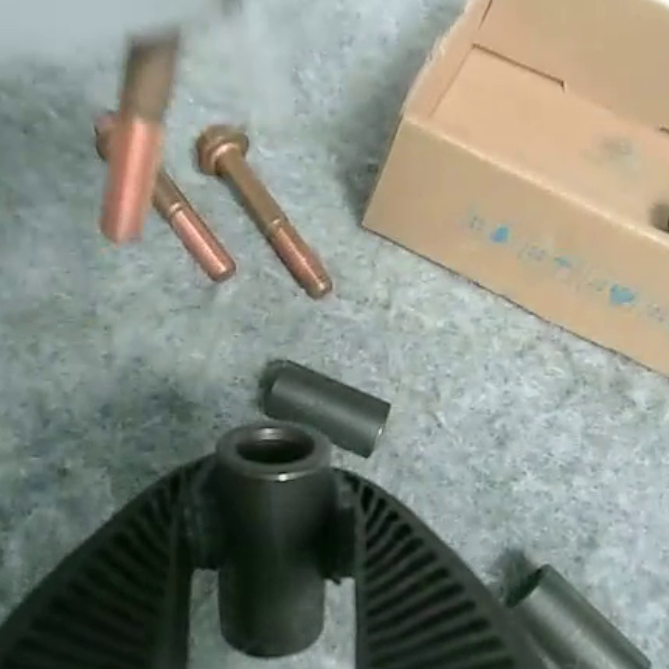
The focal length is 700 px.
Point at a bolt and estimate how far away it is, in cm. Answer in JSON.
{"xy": [222, 145], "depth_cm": 25.4}
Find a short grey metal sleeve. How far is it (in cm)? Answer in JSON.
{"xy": [350, 416], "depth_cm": 20.1}
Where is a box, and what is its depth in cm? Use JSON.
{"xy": [578, 106], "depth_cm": 33.5}
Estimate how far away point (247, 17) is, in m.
0.324
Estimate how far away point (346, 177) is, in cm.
27.7
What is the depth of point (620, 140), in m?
0.327
